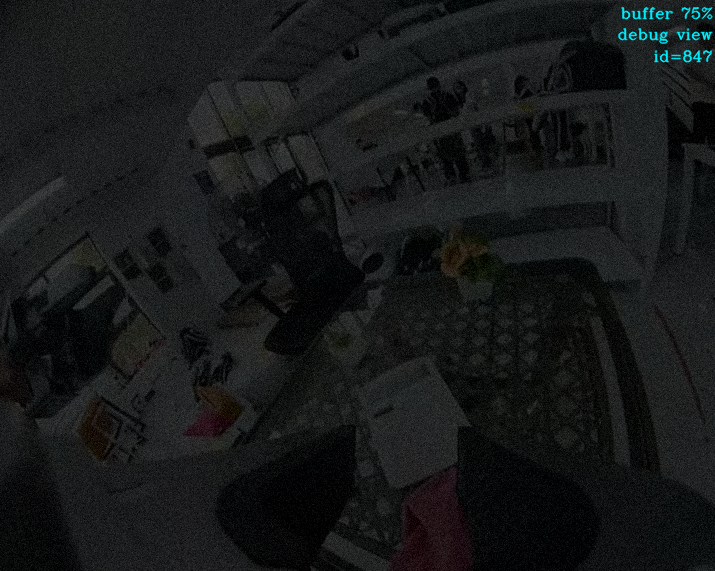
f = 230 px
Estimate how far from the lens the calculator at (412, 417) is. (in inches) 10.3
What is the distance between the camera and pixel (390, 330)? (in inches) 19.6
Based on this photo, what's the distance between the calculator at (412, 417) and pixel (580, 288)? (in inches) 15.3
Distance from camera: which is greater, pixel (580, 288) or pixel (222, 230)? pixel (222, 230)
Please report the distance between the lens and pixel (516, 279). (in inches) 16.8
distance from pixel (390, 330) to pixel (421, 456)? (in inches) 11.7
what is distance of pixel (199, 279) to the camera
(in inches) 145.0
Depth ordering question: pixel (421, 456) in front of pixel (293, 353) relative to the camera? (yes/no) Yes
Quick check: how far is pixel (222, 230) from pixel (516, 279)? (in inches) 190.3
